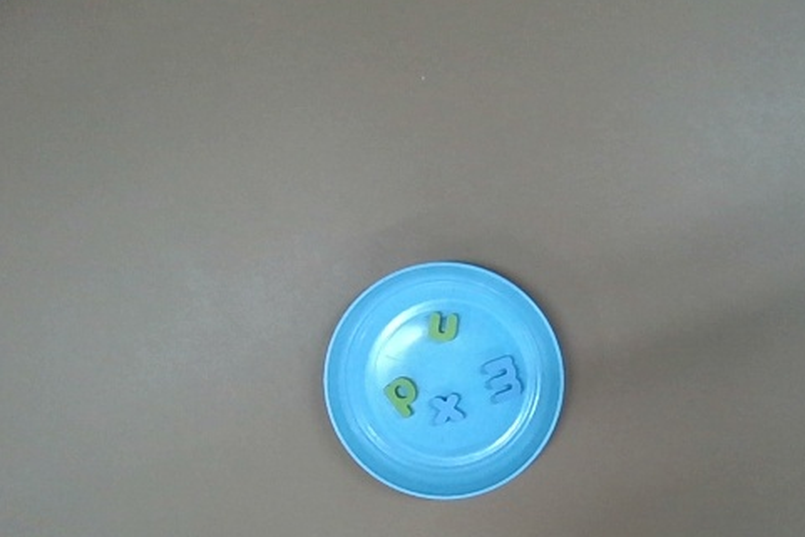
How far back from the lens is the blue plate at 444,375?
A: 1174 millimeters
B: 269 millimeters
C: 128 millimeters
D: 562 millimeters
D
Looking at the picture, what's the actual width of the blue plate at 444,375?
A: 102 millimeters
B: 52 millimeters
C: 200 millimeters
C
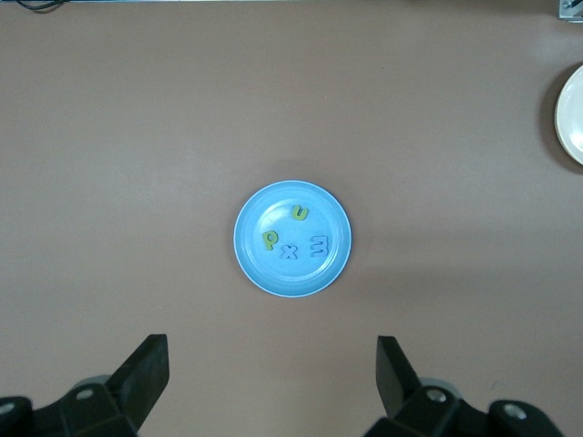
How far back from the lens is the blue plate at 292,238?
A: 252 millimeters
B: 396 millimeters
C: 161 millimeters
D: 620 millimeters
D
